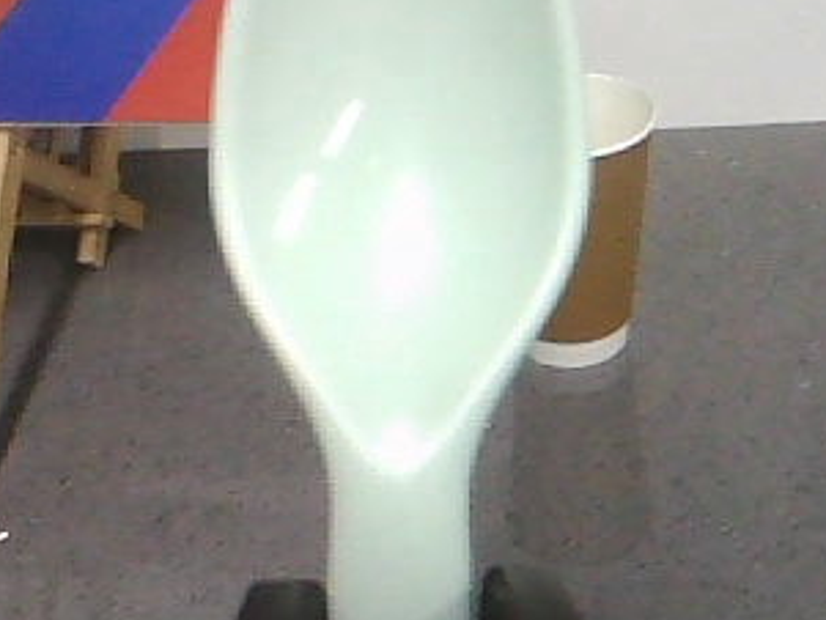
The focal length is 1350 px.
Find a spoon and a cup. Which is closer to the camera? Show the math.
Spoon: at (399, 116), depth ≈ 13.7 cm
Cup: at (594, 316), depth ≈ 67.7 cm
Depths: 13.7 < 67.7
Closer to the camera: spoon
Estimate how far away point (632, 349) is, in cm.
70.3
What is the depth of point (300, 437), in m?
0.67
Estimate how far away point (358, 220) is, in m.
0.13
